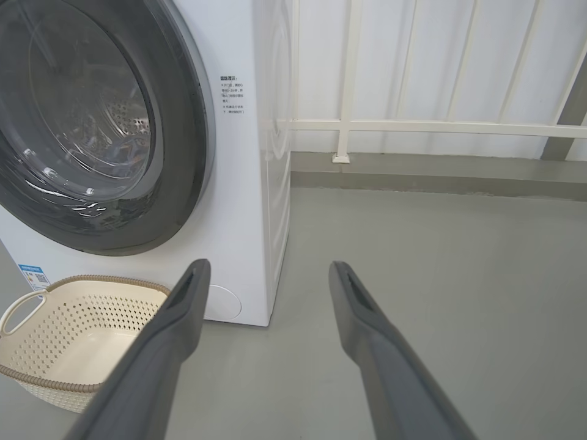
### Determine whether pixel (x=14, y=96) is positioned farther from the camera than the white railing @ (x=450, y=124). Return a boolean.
False

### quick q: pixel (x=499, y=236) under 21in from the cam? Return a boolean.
False

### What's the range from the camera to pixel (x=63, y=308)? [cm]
It's about 55.1cm away.

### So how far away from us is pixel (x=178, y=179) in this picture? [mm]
That's 405mm.

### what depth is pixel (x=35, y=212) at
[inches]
I'd say 18.6in.

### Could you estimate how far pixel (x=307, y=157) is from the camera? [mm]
Close to 1275mm.

